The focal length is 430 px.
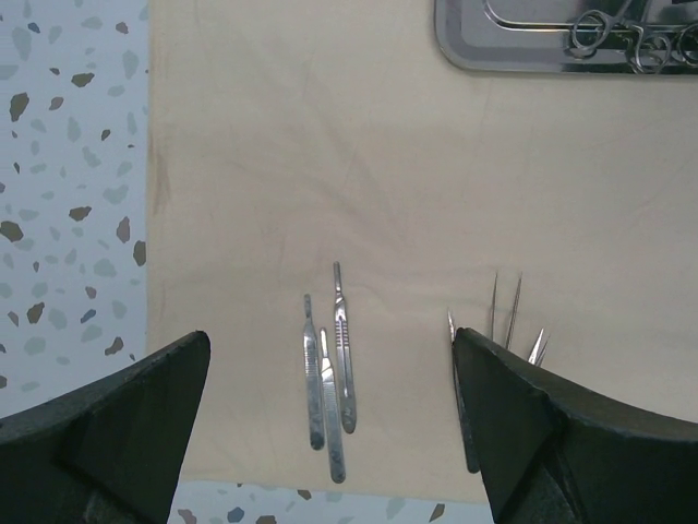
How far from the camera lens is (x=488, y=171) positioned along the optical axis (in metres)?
0.320

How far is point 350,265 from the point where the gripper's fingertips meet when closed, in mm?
183

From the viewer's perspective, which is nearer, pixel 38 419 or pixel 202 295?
pixel 38 419

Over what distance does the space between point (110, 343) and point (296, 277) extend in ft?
0.543

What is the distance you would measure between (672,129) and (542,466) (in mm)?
330

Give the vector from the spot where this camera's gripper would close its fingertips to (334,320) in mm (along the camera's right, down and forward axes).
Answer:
(-9, 18, 185)

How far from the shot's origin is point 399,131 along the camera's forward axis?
32.3 cm

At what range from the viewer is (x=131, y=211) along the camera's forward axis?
1.118 ft

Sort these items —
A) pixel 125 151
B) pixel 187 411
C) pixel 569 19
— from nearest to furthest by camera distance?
pixel 187 411, pixel 569 19, pixel 125 151

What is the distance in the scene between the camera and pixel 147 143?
33.7 centimetres

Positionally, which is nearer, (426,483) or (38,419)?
(38,419)

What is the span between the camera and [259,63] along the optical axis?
32.7 centimetres

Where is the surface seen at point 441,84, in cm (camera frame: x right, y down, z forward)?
(6.4, -13.6, 31.9)

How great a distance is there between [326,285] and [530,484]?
0.829ft

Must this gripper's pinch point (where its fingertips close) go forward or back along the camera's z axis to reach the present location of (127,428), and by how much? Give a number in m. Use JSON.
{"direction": "back", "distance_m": 0.057}

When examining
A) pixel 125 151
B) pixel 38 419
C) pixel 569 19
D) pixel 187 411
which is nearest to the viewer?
pixel 38 419

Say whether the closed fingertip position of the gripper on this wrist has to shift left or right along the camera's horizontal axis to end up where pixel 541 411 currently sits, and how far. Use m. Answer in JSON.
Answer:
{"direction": "right", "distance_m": 0.045}

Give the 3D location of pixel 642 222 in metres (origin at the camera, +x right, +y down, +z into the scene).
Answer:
(0.214, -0.032, 0.314)

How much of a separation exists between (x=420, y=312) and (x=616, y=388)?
0.524ft

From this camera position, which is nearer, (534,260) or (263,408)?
(534,260)

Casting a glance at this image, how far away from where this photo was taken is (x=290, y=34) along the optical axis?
1.064 feet

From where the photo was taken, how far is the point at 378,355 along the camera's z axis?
0.332 metres

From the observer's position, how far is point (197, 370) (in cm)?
13.6

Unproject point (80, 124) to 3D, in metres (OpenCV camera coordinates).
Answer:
(-0.223, -0.114, 0.340)

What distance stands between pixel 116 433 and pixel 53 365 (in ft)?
1.105

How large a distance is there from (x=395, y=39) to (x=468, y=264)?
17.9cm

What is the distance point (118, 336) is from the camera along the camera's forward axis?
347mm
